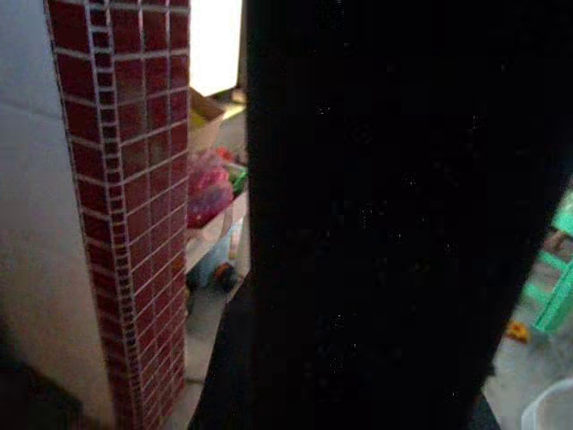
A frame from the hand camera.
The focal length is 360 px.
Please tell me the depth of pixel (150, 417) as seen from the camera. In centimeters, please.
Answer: 73 centimeters from the camera.
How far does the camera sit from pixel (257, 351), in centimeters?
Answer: That's 6 centimeters.
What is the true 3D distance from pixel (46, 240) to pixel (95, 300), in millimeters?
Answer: It's about 113 millimeters.
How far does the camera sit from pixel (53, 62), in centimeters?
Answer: 38 centimeters from the camera.
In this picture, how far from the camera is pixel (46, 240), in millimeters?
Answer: About 534 millimeters.
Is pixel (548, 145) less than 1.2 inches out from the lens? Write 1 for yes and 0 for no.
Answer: 0
